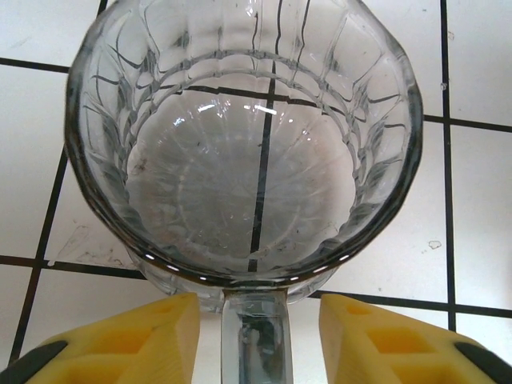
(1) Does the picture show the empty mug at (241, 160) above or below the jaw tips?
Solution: above
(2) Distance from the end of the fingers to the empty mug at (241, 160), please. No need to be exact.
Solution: roughly 3 inches
